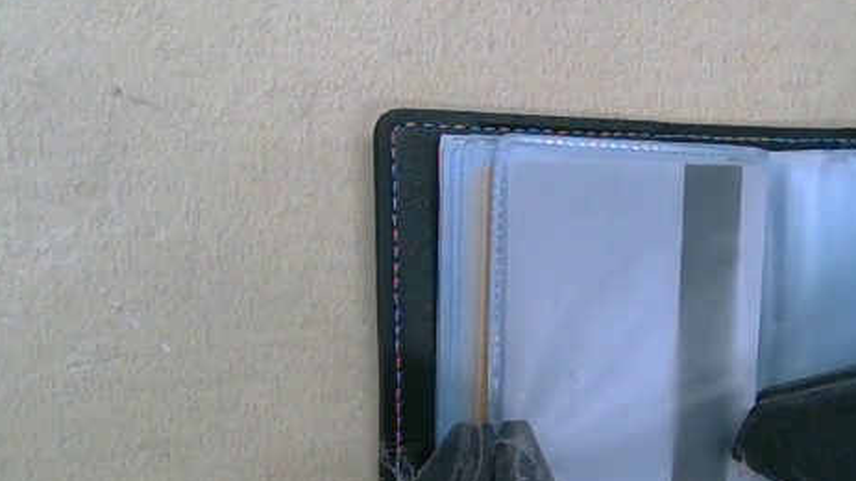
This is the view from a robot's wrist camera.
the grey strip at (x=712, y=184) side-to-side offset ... 4.3 centimetres to the right
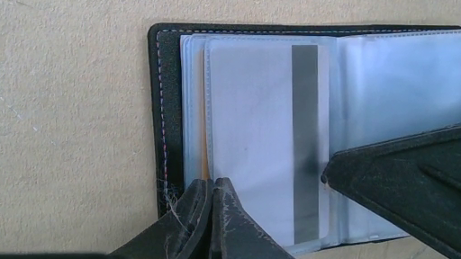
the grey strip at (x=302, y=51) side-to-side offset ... 3.6 centimetres to the right
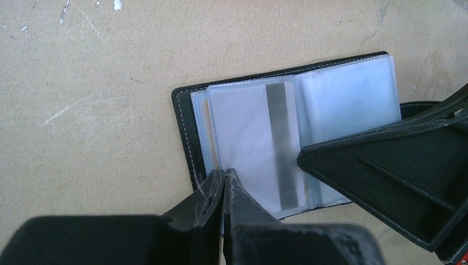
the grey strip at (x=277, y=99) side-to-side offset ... 3.3 centimetres to the right
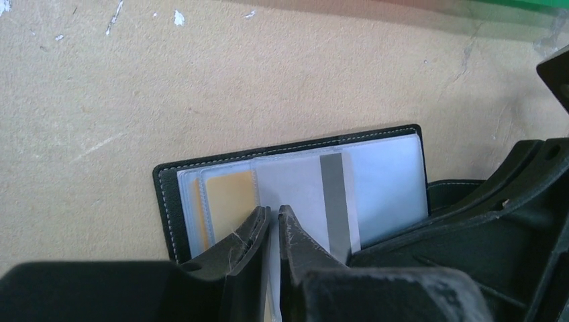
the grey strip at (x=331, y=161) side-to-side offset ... 3.2 centimetres to the right
